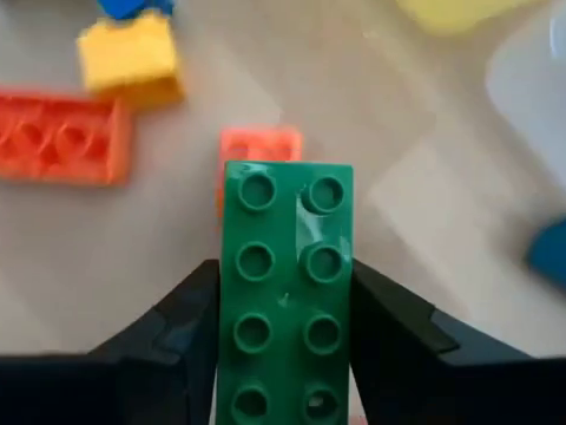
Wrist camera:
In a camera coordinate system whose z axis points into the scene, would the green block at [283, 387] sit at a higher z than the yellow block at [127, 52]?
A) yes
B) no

B

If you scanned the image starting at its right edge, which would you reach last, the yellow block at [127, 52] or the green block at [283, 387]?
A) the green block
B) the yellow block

B

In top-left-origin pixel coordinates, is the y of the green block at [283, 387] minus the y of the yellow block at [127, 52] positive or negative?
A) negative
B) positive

B

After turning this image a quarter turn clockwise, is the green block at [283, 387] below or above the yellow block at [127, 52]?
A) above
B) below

B

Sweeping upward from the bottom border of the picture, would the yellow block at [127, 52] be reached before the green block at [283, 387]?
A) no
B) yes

A

